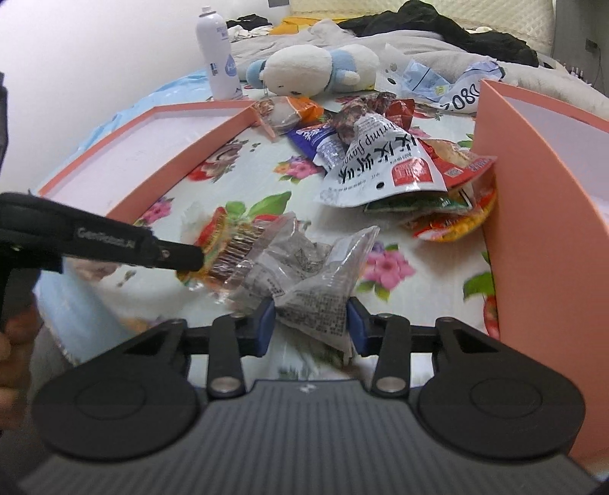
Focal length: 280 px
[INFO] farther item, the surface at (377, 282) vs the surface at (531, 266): the surface at (377, 282)
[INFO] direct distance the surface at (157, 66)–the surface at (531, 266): 182.8cm
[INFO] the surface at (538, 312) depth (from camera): 11.4cm
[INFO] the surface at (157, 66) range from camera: 125.7cm
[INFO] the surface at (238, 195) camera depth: 30.8cm
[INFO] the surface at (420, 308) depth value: 18.7cm
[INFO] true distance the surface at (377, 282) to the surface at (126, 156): 48.9cm
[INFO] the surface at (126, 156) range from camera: 43.3cm
